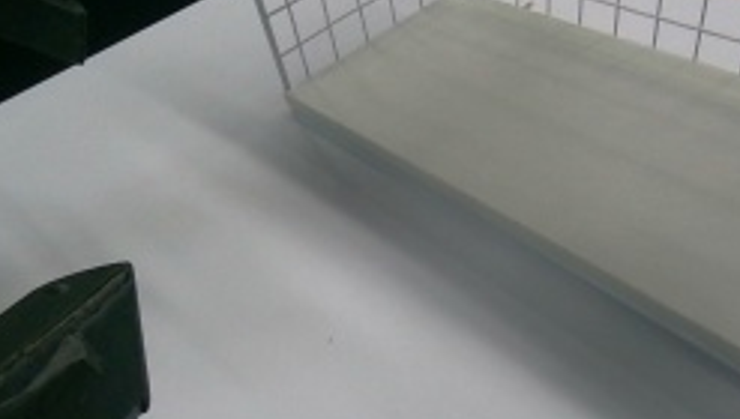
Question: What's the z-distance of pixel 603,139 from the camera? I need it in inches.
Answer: 12.5in

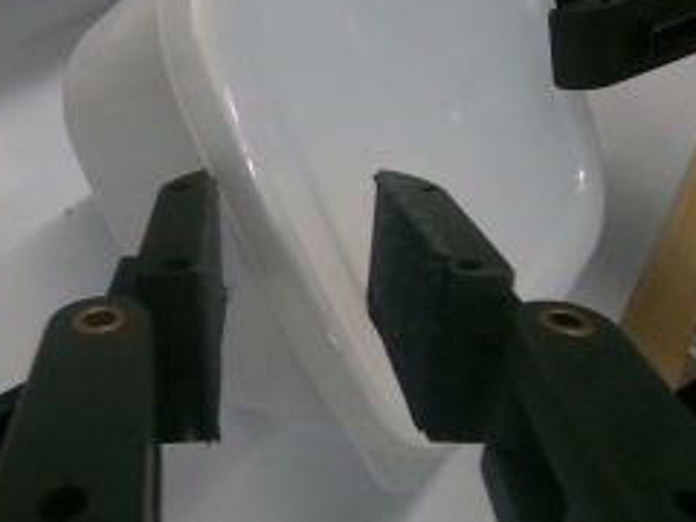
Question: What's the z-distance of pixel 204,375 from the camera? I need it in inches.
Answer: 3.1in

